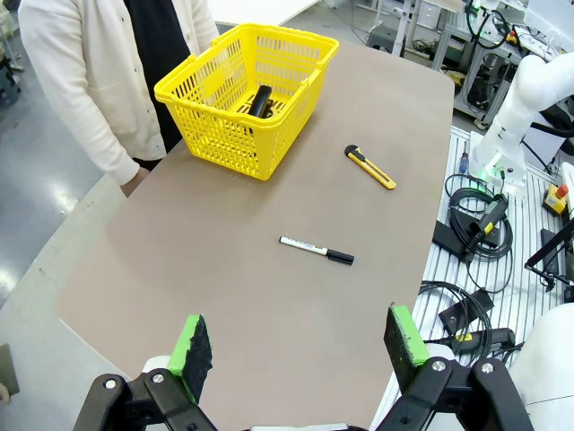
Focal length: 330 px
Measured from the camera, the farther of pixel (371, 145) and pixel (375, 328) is pixel (371, 145).
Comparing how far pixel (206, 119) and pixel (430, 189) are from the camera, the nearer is pixel (206, 119).
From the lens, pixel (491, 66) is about 225.7 centimetres away.
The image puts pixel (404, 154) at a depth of 72.5 centimetres.
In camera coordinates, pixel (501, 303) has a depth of 66.9 centimetres.
